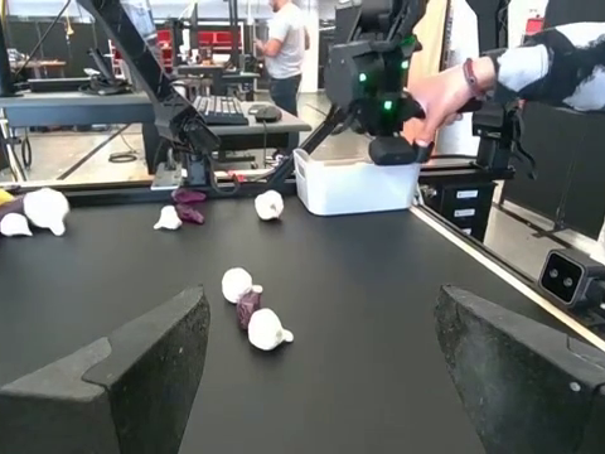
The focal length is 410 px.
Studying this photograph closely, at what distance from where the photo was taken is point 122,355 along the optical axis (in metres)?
0.07

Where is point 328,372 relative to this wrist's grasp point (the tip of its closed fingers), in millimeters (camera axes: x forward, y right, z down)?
(222, 15, 98)

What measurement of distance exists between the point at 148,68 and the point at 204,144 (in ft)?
0.48

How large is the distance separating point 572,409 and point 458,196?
83.5 cm

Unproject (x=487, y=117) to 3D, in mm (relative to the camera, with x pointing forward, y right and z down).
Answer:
(826, 367, -217)

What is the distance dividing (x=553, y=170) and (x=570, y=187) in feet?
0.49

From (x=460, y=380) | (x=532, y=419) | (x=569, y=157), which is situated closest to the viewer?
(x=532, y=419)

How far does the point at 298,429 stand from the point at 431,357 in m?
0.14

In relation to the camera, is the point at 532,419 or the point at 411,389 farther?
the point at 411,389

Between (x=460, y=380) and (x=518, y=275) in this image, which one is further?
(x=518, y=275)

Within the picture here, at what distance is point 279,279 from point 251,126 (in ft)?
2.31

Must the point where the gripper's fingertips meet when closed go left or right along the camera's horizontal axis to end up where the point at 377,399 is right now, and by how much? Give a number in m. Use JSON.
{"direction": "right", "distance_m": 0.050}

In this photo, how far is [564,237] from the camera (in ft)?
8.32

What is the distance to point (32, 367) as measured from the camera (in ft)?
1.06

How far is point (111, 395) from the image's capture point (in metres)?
0.06

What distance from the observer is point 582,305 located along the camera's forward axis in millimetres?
401

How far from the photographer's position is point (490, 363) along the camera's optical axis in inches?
3.25

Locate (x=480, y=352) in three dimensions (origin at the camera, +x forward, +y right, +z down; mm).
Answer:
(86, 37, 26)

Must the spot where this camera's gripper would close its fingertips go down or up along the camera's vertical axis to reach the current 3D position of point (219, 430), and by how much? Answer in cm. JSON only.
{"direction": "down", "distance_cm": 12.0}

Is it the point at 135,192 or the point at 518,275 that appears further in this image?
the point at 135,192

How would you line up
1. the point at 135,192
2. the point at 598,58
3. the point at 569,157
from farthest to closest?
the point at 569,157 → the point at 135,192 → the point at 598,58

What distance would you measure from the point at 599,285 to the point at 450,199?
1.522ft

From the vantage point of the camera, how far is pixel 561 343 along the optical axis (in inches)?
2.83

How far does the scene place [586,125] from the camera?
7.607 ft

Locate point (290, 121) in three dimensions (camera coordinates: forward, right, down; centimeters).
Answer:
(114.9, -3.5, -29.5)

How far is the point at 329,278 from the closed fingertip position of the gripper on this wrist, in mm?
365

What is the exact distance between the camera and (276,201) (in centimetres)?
62.8
